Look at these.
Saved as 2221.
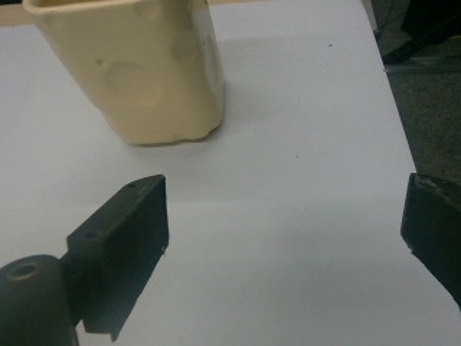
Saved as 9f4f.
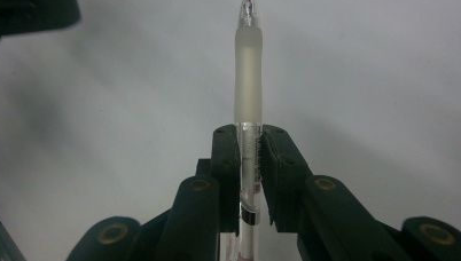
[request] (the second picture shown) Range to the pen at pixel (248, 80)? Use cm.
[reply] 9.5 centimetres.
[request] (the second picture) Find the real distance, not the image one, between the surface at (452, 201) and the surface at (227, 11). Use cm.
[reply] 16.7 centimetres.
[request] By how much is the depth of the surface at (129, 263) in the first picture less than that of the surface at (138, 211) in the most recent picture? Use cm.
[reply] 9.8 centimetres.
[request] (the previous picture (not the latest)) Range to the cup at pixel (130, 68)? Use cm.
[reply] 18.8 centimetres.
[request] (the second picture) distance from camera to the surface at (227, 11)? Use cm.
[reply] 16.9 centimetres.
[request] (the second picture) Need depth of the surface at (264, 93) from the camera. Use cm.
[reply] 15.6 centimetres.
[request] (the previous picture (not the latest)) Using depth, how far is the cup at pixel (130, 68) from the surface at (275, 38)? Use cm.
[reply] 16.6 centimetres.
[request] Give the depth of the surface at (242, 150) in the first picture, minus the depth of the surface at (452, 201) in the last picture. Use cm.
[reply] 10.7 centimetres.
